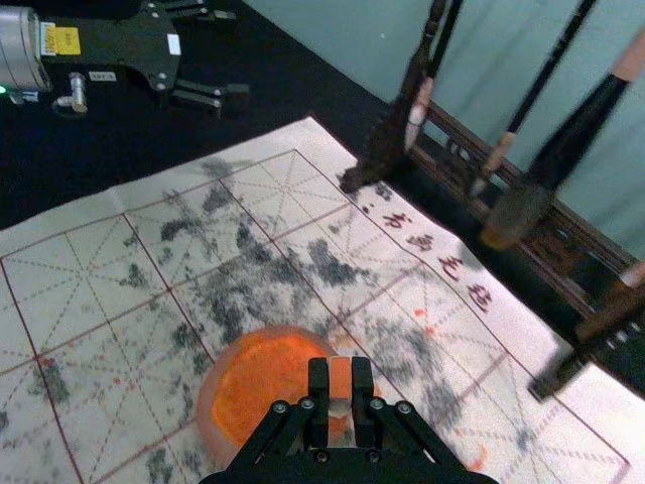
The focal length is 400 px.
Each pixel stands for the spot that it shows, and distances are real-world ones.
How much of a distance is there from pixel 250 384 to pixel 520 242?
9.20 inches

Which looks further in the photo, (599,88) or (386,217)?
(386,217)

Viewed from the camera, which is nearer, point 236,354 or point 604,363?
point 236,354

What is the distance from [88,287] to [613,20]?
1.560 feet

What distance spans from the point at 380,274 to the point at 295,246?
0.266ft

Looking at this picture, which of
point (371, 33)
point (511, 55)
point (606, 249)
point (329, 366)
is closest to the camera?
point (329, 366)

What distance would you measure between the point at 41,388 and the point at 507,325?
356 mm

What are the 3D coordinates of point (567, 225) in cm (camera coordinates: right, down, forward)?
(17.7, -1.2, 28.1)

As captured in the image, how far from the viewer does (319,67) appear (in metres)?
0.585

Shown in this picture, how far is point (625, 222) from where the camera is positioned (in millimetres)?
368

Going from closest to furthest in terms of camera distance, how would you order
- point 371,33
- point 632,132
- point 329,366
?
point 329,366 < point 632,132 < point 371,33

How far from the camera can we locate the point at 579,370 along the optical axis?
0.276 meters

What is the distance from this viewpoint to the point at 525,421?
28.6 centimetres

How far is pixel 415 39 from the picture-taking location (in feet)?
1.545

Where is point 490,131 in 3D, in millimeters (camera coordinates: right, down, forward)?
(190, -123, 440)

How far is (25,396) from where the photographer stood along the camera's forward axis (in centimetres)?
26.1

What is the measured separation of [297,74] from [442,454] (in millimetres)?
543

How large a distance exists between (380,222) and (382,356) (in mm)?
141

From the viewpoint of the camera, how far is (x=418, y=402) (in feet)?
0.940

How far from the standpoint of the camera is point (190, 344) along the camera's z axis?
0.297 metres

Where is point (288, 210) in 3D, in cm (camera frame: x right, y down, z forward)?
(-3.1, -3.2, 39.5)

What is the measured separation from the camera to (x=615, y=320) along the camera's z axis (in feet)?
0.871

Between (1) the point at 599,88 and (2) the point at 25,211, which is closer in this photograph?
(1) the point at 599,88
